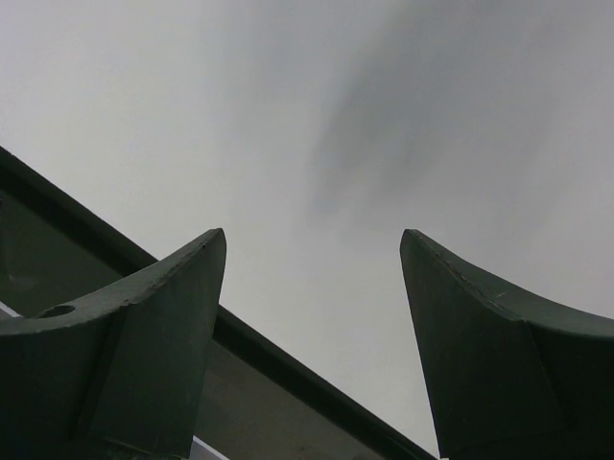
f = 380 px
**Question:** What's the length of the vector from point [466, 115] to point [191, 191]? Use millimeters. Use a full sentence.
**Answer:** The Euclidean distance from point [466, 115] to point [191, 191] measures 194 mm.

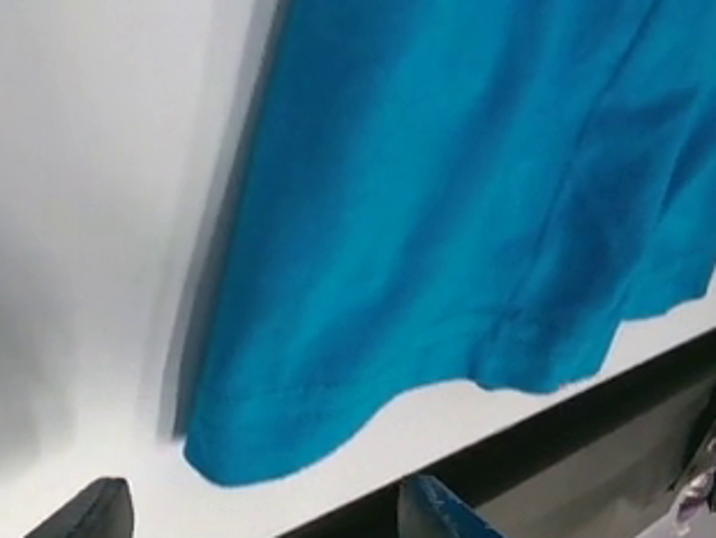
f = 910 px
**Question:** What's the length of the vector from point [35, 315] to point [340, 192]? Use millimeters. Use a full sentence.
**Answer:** The Euclidean distance from point [35, 315] to point [340, 192] measures 52 mm.

